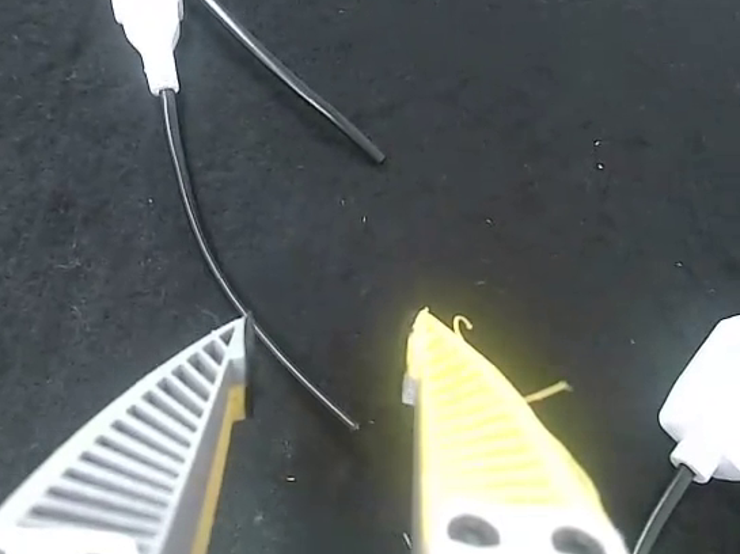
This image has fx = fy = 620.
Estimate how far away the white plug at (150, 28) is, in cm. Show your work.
Actual size ≈ 1.8 cm
Endpoints: (124, 28), (179, 28)
Size in pixels = 179 - 124 = 55 px
Depth = focal length * actual size / size in pixels = 620 * 1.8 / 55 = 20.3 cm
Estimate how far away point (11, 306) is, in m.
0.17
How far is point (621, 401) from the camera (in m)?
0.20
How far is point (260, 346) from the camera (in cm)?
18.2
